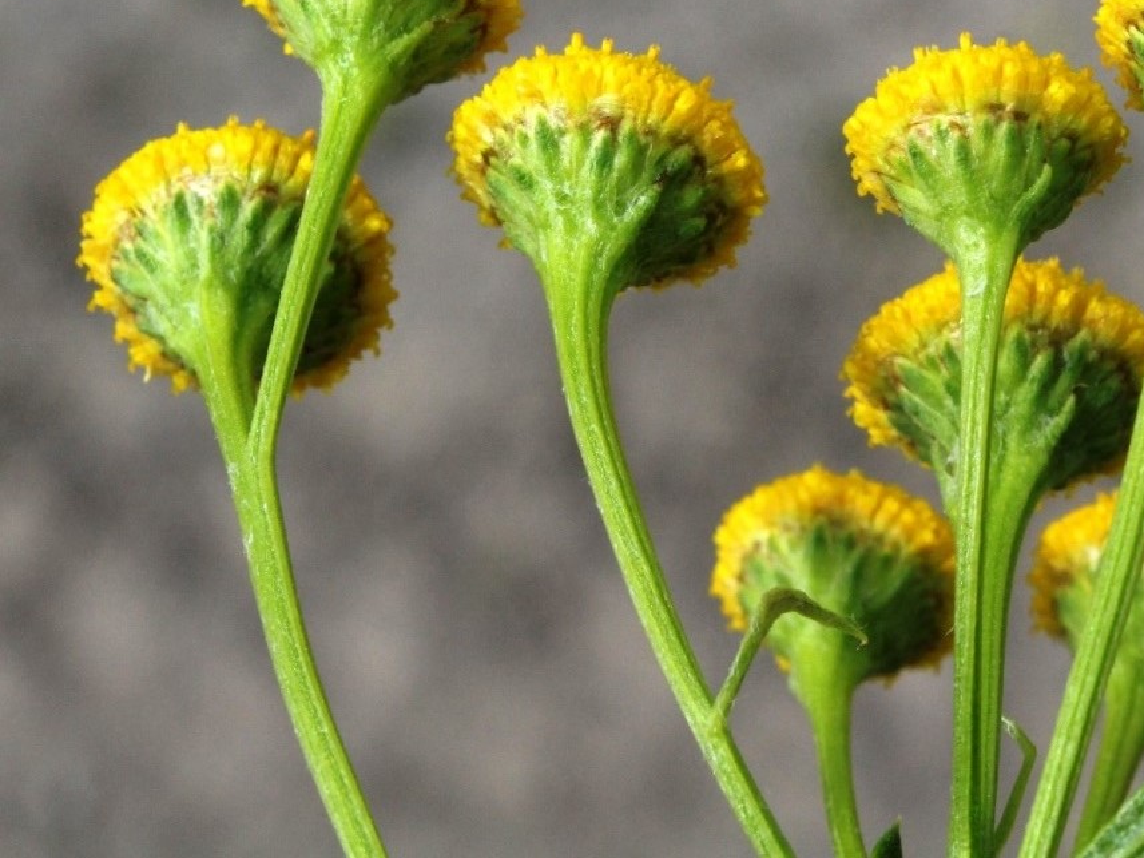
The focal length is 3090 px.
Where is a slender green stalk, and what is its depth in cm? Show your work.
Location: (312, 242)
Endpoints: (257, 456), (360, 76)
Size in pixels = sqrt((360 - 257)^2 + (456 - 76)^2) = 394 px
Real size: about 1.2 cm
Distance from the camera = focal length * real size / size in pixels = 3090 * 1.2 / 394 = 9.4 cm
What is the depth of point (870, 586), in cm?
10.6
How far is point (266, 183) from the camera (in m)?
0.099
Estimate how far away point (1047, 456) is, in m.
0.098
